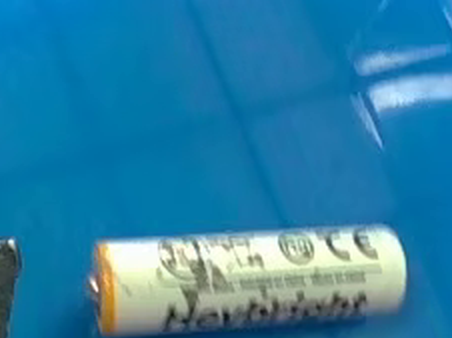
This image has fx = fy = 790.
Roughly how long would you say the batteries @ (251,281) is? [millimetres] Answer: 49 mm
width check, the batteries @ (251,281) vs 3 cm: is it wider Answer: no
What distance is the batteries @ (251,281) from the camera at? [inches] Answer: 4.5 in
